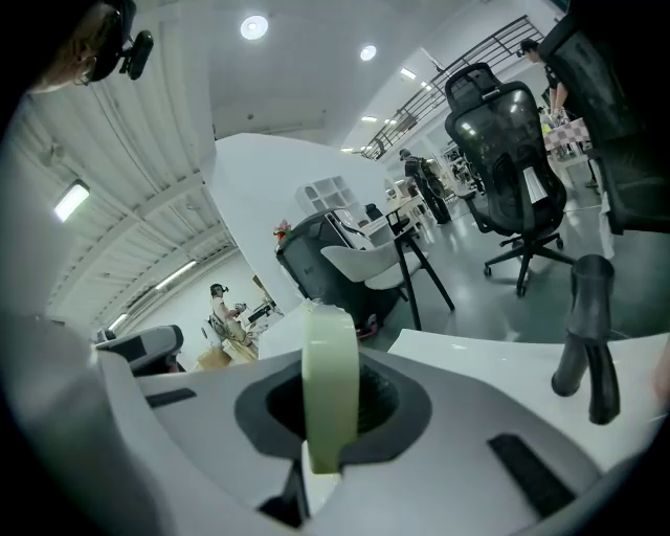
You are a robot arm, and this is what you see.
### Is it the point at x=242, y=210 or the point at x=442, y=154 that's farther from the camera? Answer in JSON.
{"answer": "point at x=442, y=154"}

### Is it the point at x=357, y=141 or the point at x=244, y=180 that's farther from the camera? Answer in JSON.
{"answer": "point at x=357, y=141"}

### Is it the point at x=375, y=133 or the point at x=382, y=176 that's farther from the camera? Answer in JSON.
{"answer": "point at x=375, y=133"}

